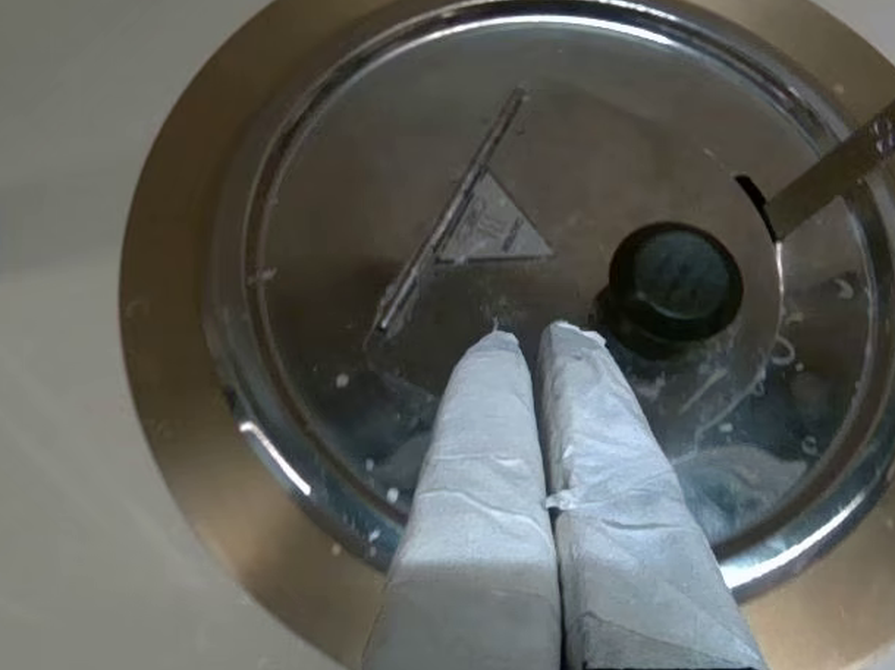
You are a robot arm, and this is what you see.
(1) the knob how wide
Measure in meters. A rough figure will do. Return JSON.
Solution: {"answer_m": 0.05}
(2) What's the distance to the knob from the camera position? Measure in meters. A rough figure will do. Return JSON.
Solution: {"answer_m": 0.31}
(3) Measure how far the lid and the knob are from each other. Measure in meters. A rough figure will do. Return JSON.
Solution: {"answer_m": 0.11}
